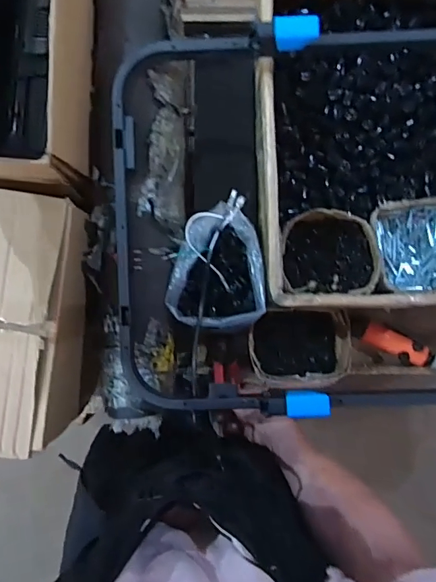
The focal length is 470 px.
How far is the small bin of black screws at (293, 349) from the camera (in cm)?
81.0
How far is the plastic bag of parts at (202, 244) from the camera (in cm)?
67.8
